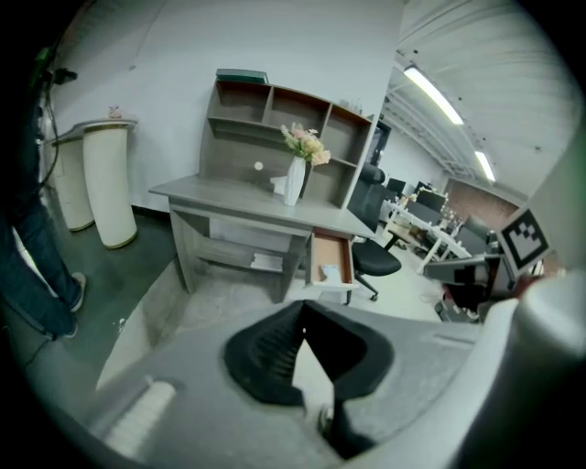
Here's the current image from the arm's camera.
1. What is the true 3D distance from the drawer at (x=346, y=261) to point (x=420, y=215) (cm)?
Best guess: 246.8 cm.
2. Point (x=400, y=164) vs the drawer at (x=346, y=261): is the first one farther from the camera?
Yes
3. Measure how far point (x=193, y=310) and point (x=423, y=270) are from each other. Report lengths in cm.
Straight line: 302.0 cm.
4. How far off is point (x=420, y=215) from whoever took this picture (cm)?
Its depth is about 199.7 cm.
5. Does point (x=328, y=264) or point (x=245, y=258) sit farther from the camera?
The more distant is point (x=245, y=258).
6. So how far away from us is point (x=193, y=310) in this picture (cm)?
Point (x=193, y=310) sits about 68.4 cm away.
